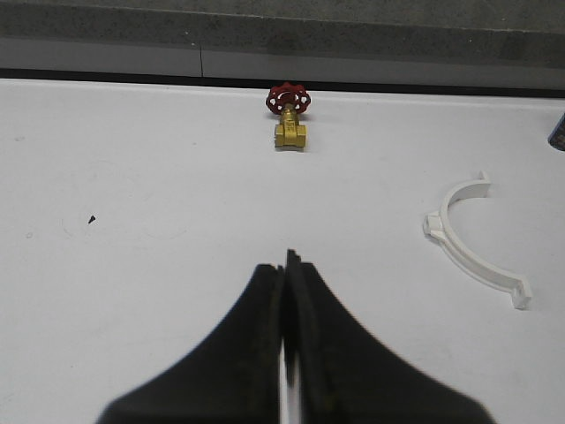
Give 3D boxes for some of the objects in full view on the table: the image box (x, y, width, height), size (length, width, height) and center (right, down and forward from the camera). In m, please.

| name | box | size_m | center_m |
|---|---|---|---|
| white curved plastic part | [424, 171, 108, 138] | [0.142, 0.075, 0.017] | [0.170, 0.021, 0.408] |

